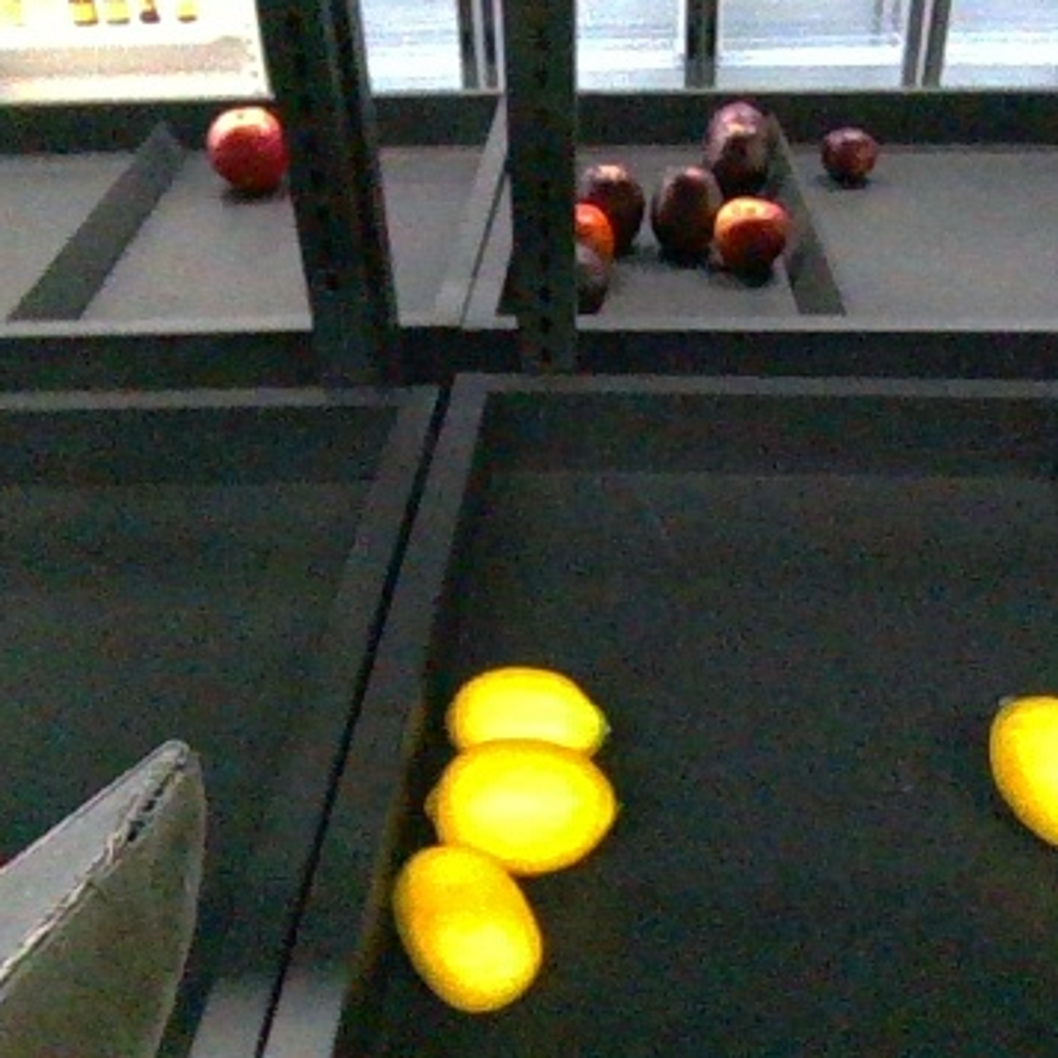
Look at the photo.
(1) Width across the lemon at (517, 810), please. Report lengths in cm.
Solution: 8.4cm.
